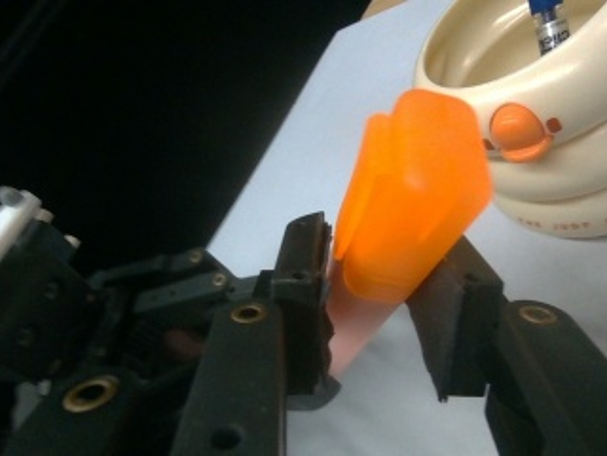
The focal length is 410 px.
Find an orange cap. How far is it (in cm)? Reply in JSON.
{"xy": [418, 189], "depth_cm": 6.6}
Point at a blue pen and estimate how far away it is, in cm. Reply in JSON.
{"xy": [547, 33], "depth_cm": 16.5}
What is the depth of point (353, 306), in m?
0.099
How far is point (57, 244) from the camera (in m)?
0.168
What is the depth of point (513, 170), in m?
0.164
